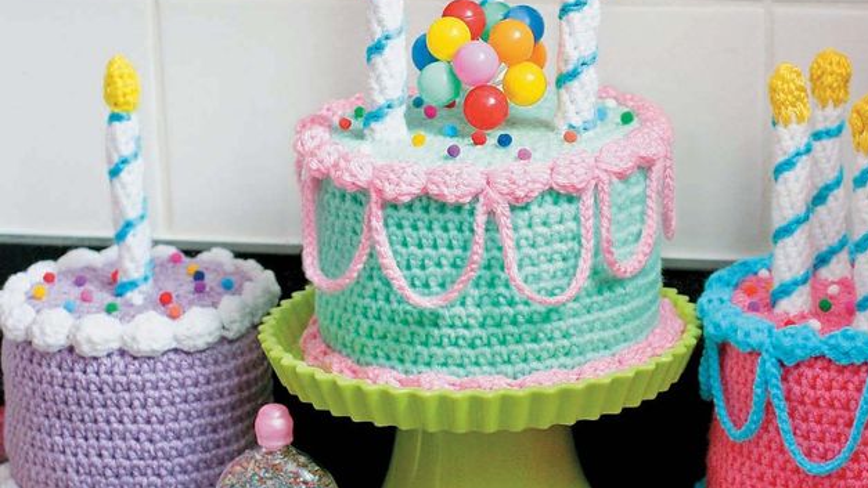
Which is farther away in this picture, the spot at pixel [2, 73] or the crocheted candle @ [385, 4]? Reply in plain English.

The spot at pixel [2, 73], by depth.

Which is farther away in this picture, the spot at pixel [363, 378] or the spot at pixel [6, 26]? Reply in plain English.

The spot at pixel [6, 26], by depth.

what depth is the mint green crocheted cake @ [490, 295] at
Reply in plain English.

Depth: 107.4 cm.

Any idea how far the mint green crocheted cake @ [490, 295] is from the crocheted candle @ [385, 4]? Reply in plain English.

It comes to 13.5 cm.

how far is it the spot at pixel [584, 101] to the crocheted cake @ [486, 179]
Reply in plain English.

That's roughly 7.0 cm.

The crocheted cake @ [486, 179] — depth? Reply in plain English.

Roughly 105.9 cm.

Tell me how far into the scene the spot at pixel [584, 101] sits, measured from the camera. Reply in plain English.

I'd say 110.3 cm.

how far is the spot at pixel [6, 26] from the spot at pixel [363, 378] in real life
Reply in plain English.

They're about 31.6 cm apart.

